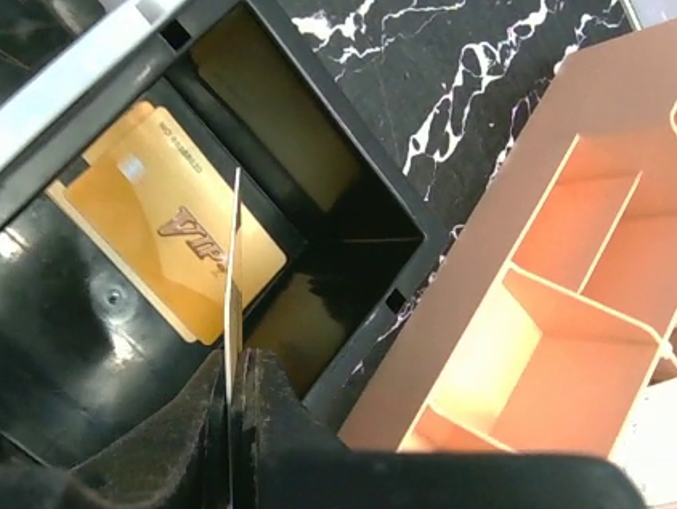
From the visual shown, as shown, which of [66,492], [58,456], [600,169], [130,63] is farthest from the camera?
[600,169]

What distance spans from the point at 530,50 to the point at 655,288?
0.503 ft

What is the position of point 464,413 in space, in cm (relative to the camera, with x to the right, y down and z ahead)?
(6.2, 7.9, 31.5)

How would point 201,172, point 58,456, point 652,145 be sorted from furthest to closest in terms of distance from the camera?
point 652,145 > point 201,172 > point 58,456

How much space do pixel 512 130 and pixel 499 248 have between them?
8.8 centimetres

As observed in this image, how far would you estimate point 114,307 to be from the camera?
0.24 metres

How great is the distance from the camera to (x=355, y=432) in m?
0.29

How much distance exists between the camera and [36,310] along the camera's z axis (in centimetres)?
22.4

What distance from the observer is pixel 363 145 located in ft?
0.70

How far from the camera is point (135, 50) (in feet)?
0.56

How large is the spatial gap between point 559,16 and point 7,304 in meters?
0.34

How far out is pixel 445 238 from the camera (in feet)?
0.77

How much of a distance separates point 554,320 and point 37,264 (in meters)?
0.24

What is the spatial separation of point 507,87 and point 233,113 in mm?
191

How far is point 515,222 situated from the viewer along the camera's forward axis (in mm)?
322

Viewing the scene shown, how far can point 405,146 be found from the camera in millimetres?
328

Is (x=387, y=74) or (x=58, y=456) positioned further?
(x=387, y=74)

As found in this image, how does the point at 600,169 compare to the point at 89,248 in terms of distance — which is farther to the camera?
the point at 600,169

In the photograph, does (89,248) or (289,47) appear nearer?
(289,47)

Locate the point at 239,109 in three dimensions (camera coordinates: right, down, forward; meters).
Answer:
(-0.037, -0.054, 0.236)

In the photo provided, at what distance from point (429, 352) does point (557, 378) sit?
2.72 inches

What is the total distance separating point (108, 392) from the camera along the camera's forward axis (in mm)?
239

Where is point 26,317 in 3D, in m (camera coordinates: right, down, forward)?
(-0.116, 0.023, 0.222)
